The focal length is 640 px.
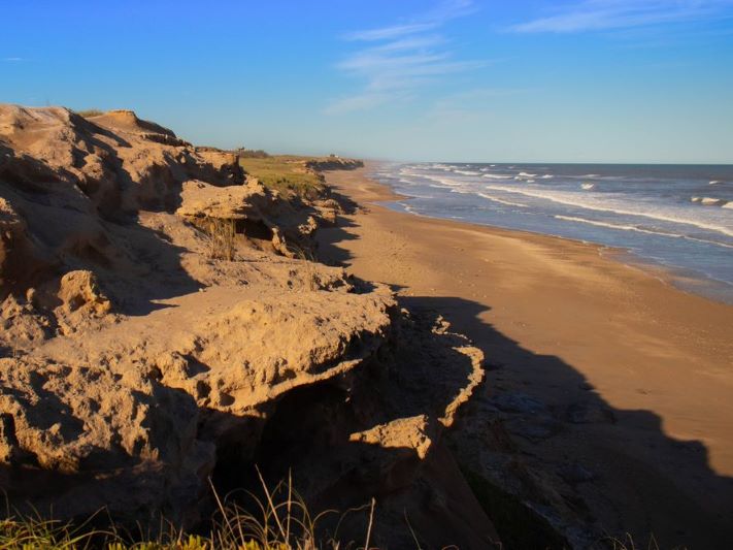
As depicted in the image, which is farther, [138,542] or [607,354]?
[607,354]

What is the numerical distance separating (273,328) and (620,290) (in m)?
13.4

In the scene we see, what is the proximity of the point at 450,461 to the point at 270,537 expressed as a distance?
2.40 meters

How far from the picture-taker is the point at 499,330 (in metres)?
12.2

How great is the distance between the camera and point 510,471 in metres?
6.43

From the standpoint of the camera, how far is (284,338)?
436 cm

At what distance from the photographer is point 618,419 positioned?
874cm

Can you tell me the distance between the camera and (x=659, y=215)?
33688 mm

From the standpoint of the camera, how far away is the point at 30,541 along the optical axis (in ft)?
8.80

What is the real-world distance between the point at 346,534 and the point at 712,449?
584cm

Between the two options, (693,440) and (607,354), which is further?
(607,354)

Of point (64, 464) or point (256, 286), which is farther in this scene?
point (256, 286)

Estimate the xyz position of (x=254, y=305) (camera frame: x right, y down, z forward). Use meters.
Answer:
(-0.82, 0.23, 4.64)

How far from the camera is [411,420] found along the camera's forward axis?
4.85 meters

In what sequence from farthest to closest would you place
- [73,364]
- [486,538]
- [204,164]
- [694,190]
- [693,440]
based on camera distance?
[694,190]
[204,164]
[693,440]
[486,538]
[73,364]

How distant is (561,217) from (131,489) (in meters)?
31.9

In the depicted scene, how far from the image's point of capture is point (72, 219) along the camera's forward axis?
5977 mm

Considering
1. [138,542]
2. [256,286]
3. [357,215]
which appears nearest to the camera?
[138,542]

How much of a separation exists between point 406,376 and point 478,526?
1.37 m

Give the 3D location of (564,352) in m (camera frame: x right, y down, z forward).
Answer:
(3.48, 1.36, 11.17)

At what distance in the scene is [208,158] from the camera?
11992 millimetres

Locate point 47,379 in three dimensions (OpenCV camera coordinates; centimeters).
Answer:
(-177, 58, 353)

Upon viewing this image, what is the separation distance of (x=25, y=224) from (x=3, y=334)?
3.38 feet
